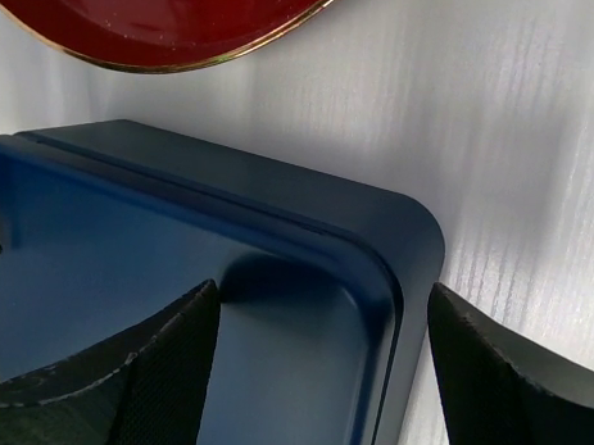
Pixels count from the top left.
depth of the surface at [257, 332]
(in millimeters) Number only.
153
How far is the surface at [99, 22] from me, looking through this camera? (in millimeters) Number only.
236
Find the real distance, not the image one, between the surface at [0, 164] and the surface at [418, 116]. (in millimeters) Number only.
156
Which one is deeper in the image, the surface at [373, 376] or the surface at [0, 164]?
surface at [0, 164]
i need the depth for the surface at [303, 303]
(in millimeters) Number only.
140
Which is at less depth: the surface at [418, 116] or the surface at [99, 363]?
surface at [99, 363]
